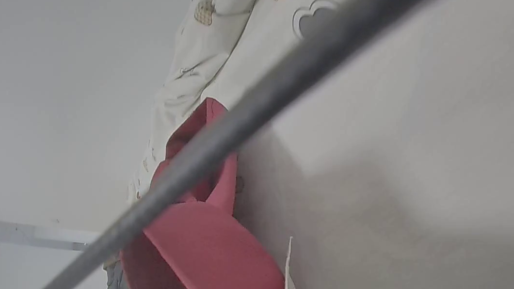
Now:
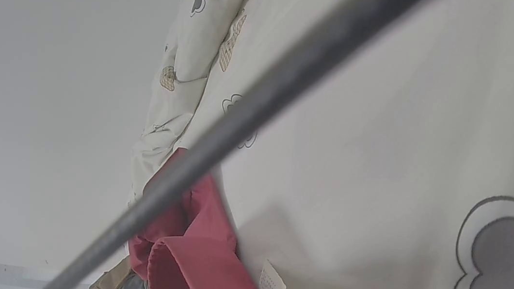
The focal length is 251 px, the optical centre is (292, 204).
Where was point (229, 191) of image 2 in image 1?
[295, 124]
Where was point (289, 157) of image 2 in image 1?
[421, 66]
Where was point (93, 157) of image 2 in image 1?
[110, 112]
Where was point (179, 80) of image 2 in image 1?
[218, 13]
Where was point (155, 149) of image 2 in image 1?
[180, 97]
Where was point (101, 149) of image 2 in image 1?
[118, 104]
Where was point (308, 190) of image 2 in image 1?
[464, 106]
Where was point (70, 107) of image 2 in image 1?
[88, 59]
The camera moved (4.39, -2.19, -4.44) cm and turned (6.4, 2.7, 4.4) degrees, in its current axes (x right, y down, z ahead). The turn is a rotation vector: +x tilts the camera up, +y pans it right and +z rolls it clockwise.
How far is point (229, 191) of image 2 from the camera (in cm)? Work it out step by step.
In image 1: (295, 124)
Lens distortion: small
Corrected for the turn = (295, 124) rotated by (-6.4, -2.7, -4.4) degrees = (278, 154)
Disparity in x = 278 - 229 = 49 px
Pixels from centre = 278 - 292 = -14 px
Depth = (focal length · move right - pixels from centre · move ahead) / disparity = (251 · 4.39 - (-14) · (-4.44)) / 49 = (1101.89 - 62.16) / 49 = 1039.73 / 49 = 21.2 cm
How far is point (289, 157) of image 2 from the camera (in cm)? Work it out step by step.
In image 1: (421, 66)
Lens distortion: too large to triangulate
Depth by eye ≈ 13.6 cm
